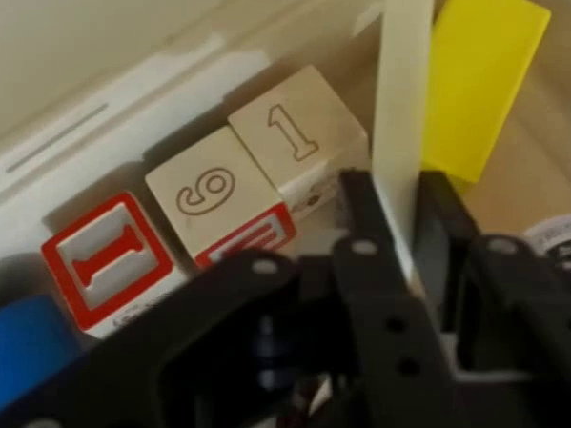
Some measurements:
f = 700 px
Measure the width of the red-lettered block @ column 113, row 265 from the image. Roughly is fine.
~3 centimetres
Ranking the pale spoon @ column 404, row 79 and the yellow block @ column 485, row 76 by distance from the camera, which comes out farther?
the yellow block
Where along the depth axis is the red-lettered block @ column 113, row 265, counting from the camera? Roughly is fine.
~19 centimetres
